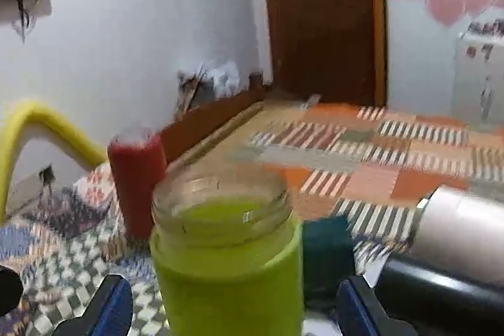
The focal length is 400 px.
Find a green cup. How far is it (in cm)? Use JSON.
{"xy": [227, 235], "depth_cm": 13.6}
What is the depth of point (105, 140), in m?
1.686
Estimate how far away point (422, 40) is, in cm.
187.0
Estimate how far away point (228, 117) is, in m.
1.375
